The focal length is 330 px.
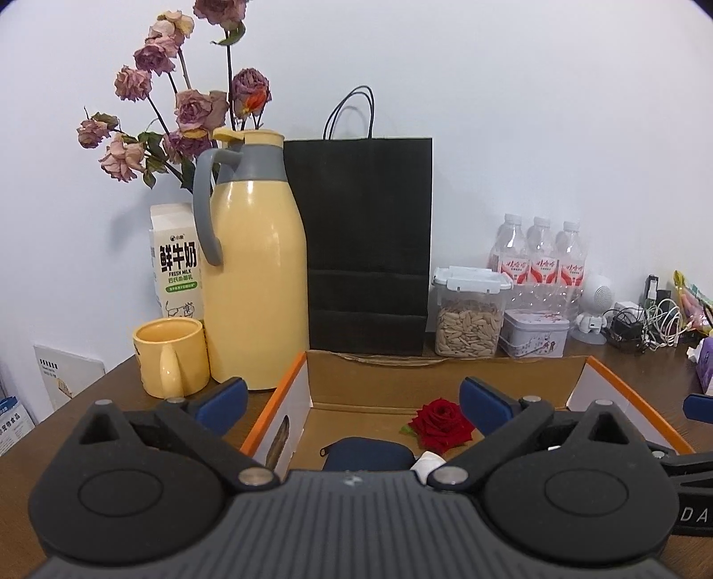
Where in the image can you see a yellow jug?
(253, 276)

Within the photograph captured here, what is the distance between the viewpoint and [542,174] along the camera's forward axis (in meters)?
0.524

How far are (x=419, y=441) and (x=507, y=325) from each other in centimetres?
29.0

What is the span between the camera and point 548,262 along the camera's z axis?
1.694ft

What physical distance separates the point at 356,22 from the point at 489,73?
0.272 meters

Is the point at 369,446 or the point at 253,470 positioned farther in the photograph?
the point at 369,446

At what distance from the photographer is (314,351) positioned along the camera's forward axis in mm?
336

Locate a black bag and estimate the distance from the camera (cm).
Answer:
(369, 249), 47.9 cm

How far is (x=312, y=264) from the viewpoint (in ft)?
1.630

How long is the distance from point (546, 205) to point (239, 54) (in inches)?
26.46

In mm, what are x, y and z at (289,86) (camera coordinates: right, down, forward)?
(-122, -394, 523)

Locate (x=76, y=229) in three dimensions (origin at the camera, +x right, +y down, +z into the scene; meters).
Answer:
(-0.724, -0.178, 0.629)

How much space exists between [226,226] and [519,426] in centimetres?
33.9

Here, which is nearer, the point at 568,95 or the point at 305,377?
the point at 305,377

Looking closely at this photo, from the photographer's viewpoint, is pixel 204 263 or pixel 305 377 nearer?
pixel 305 377

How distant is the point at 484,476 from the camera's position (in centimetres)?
6.0

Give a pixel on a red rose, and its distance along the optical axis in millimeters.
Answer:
(440, 422), 283 millimeters

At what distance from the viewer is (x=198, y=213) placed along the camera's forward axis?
30.1 centimetres

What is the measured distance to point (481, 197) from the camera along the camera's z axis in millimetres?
549

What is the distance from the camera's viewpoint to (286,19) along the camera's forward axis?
0.481 metres
